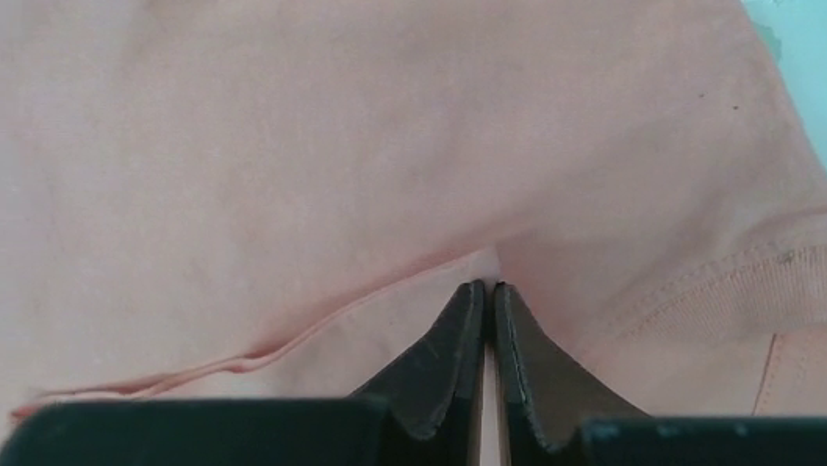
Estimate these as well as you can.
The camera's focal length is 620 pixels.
Please say if the pink cloth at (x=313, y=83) is on the left or right of the tool. left
